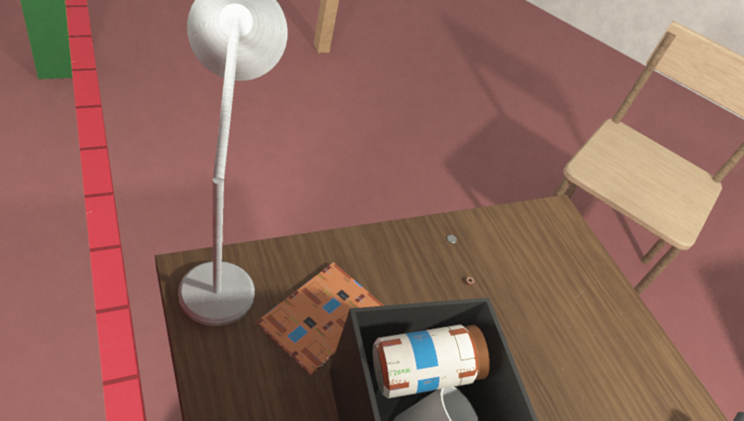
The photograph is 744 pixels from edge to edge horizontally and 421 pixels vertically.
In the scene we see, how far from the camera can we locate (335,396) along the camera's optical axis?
88.7cm

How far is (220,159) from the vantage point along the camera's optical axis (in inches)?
27.29

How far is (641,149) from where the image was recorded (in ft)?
6.910

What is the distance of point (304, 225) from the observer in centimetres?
217.4

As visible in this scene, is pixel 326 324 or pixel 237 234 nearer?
pixel 326 324

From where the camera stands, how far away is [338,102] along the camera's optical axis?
267.5 cm

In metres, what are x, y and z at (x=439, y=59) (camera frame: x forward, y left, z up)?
(3.069, -0.338, 0.751)

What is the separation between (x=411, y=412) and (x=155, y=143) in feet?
5.901

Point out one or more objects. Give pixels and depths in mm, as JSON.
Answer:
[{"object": "jar", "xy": [430, 360], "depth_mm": 746}]

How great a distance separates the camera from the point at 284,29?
2.797ft

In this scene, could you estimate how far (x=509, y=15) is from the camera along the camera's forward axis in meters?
3.523

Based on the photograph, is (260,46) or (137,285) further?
(137,285)

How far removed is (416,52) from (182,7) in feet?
3.716

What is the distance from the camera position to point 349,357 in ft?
2.642

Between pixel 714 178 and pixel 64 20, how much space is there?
2342 millimetres

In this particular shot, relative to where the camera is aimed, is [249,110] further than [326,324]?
Yes

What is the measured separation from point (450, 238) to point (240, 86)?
1.720 m

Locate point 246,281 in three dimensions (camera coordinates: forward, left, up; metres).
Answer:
(0.973, 0.197, -0.111)
